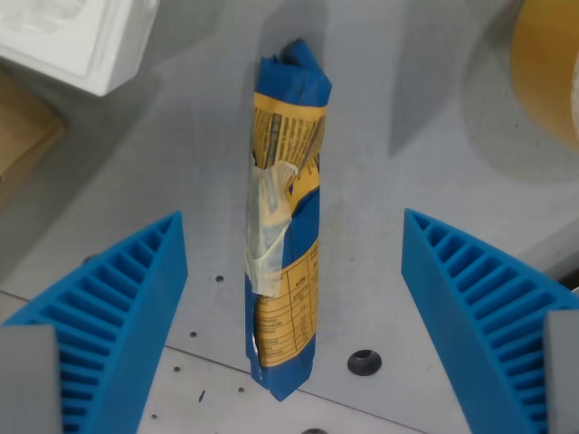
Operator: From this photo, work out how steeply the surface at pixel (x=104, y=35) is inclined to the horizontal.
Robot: 26°
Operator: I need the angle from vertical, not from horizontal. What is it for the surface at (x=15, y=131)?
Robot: 1°
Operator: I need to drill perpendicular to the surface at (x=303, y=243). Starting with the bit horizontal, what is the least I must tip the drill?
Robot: 35°
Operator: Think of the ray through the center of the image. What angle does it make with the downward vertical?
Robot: 27°
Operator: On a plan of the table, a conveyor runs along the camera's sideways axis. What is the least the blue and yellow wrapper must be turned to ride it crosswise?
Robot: 3°
